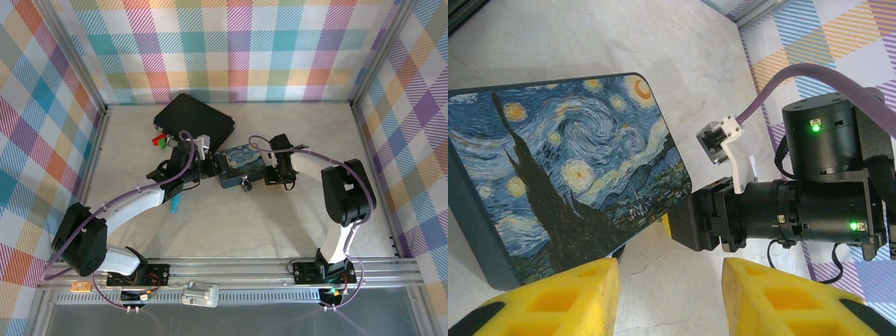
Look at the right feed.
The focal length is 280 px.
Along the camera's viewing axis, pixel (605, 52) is 34 centimeters out.
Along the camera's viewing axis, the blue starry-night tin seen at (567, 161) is 18 centimeters out.
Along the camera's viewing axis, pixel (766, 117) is 71 centimeters out.
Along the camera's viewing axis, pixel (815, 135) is 20 centimeters out.
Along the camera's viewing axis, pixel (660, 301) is 30 centimeters out.
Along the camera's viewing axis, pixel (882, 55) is 55 centimeters out.
